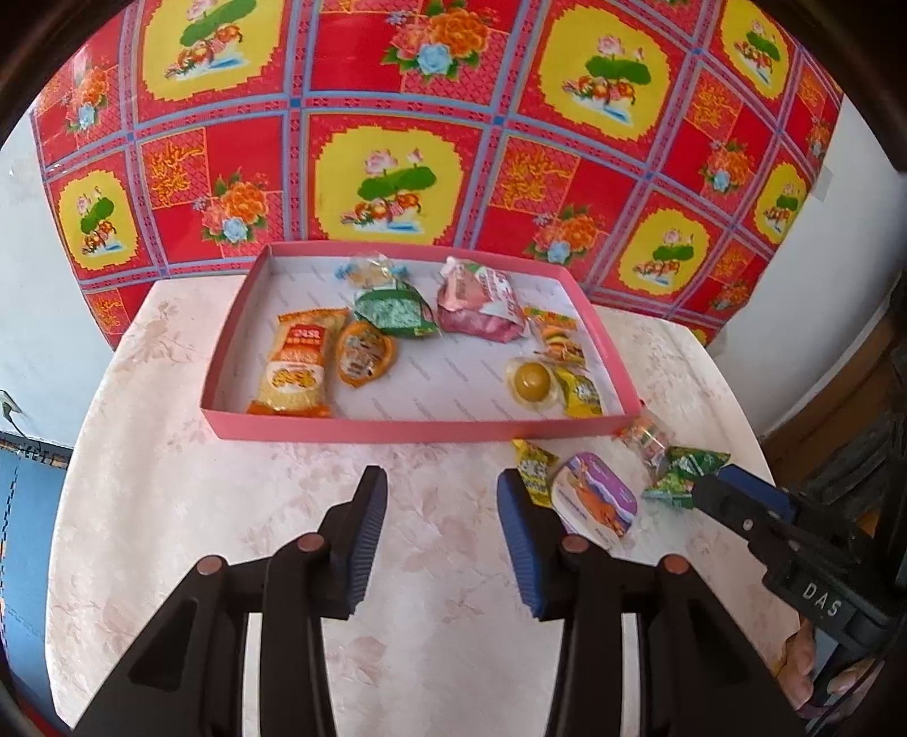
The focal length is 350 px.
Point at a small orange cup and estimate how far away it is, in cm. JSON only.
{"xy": [363, 355], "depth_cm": 21.6}
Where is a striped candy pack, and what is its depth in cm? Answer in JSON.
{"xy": [559, 335], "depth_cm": 26.0}
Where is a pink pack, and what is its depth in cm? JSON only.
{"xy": [479, 309], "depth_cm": 24.5}
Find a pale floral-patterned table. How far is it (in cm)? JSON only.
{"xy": [170, 511], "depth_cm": 14.4}
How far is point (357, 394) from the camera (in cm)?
21.8
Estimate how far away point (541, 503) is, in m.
0.19
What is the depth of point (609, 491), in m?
0.19
